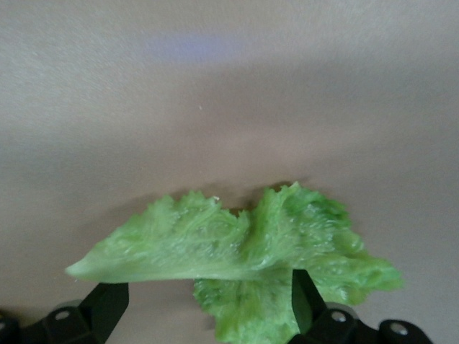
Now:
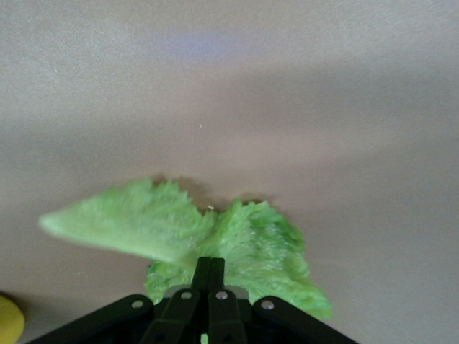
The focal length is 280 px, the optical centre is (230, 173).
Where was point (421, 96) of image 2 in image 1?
[438, 60]
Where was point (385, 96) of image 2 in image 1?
[399, 62]
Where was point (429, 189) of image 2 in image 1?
[451, 162]
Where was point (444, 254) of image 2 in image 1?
out of view
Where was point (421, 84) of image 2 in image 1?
[438, 46]
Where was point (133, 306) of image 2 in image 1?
on the gripper
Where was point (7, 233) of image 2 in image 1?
out of view
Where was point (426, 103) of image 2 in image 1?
[444, 67]
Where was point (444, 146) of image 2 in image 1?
out of view
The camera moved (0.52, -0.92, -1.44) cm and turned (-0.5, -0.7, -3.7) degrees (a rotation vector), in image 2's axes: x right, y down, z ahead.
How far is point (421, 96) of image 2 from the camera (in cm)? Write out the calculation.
Match in image 1: (438, 60)
Lens distortion: small
Without the rotation = (438, 60) rotated by (0.5, 0.7, 3.7) degrees = (451, 70)
Shift in x = 451 - 421 = 30 px
Pixels from centre = 451 - 230 = 221 px
Depth = (focal length * move right - pixels from centre * move ahead) / shift = (280 * 0.52 - 221 * (-1.44)) / 30 = (145.6 - (-318.24)) / 30 = 463.84 / 30 = 15.5 cm
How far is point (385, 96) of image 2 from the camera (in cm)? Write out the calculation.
Match in image 1: (399, 62)
Lens distortion: small
Without the rotation = (399, 62) rotated by (0.5, 0.7, 3.7) degrees = (411, 70)
Shift in x = 411 - 385 = 26 px
Pixels from centre = 411 - 230 = 181 px
Depth = (focal length * move right - pixels from centre * move ahead) / shift = (280 * 0.52 - 181 * (-1.44)) / 26 = (145.6 - (-260.64)) / 26 = 406.24 / 26 = 15.6 cm
